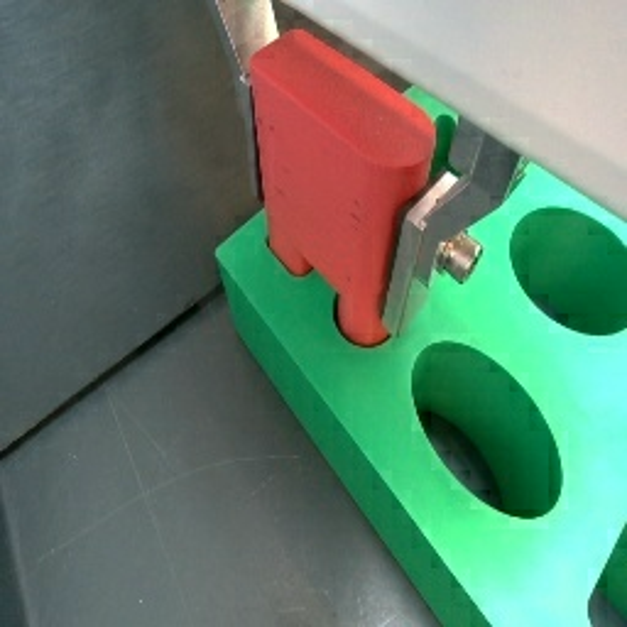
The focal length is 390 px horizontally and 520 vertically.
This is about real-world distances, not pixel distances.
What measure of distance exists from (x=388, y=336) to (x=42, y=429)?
0.173 metres

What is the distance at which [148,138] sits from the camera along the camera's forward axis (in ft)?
0.626

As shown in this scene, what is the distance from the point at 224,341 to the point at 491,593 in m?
0.148

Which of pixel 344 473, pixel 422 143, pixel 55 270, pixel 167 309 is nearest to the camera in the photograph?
pixel 422 143

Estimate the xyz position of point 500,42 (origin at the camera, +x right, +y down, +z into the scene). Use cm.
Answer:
(3.1, -3.2, 6.0)

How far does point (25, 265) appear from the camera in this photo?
0.175 meters

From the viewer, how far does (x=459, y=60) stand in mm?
66

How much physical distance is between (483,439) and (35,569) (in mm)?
198

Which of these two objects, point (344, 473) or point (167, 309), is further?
point (167, 309)

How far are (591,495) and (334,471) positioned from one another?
0.314ft

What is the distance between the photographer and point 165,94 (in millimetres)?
192

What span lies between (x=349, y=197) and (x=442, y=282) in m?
0.062

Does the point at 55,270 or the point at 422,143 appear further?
the point at 55,270

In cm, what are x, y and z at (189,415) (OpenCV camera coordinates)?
(-5.8, 3.7, 19.1)

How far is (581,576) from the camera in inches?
4.33

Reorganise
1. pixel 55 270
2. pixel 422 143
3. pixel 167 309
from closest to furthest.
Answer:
pixel 422 143 < pixel 55 270 < pixel 167 309

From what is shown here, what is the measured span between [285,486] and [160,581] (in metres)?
0.059

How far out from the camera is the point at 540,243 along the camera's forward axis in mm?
187

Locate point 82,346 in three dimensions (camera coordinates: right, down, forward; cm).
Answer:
(-11.2, 1.1, 19.0)

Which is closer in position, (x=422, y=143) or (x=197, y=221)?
(x=422, y=143)

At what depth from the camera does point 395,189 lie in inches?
4.17

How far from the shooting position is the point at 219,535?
166mm

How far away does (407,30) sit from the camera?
7.0 cm
